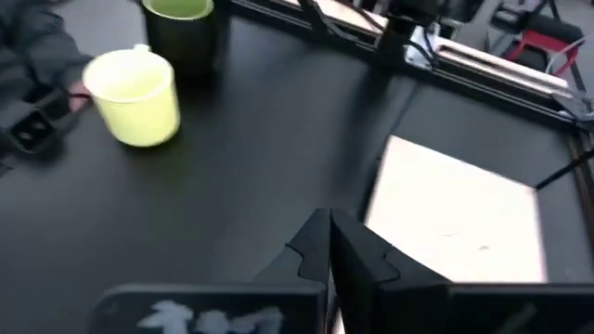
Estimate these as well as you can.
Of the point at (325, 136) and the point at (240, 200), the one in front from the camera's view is the point at (240, 200).
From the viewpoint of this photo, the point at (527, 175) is 0.43 meters away.
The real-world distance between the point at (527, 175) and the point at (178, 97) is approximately 0.51 meters.
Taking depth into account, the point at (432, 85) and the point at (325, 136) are 0.24 meters apart.
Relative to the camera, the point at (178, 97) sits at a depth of 0.44 meters.
